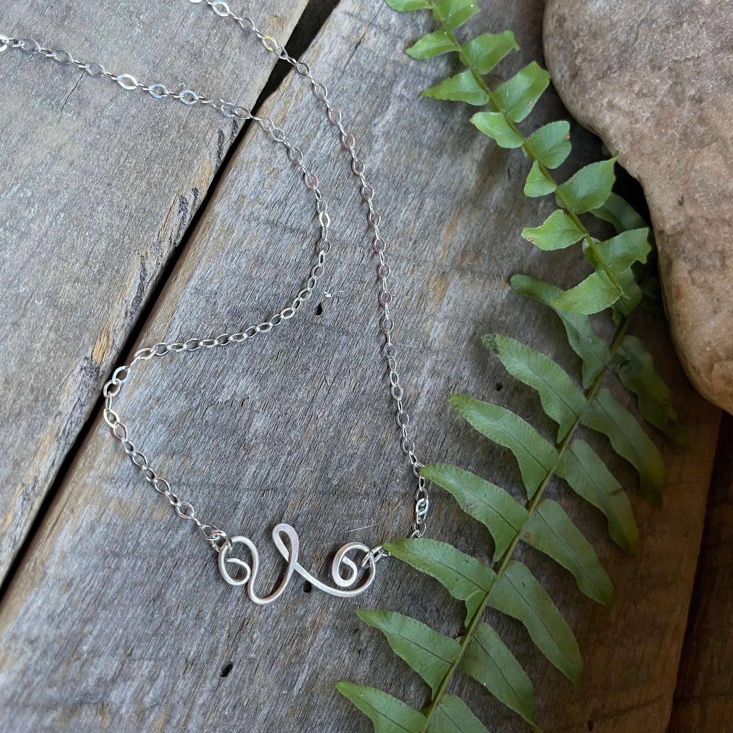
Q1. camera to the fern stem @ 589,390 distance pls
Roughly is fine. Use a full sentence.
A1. The fern stem @ 589,390 appears at a camera distance of 180 millimetres.

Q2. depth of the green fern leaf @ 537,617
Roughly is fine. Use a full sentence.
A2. The estimated depth of the green fern leaf @ 537,617 from the camera is 166 millimetres.

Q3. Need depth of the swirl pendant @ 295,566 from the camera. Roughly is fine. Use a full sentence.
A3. Relative to the camera, the swirl pendant @ 295,566 sits at a depth of 163 millimetres.

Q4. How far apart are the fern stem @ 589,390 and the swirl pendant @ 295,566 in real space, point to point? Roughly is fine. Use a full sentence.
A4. In the real scene, the fern stem @ 589,390 and the swirl pendant @ 295,566 are separated by 60 millimetres, point to point.

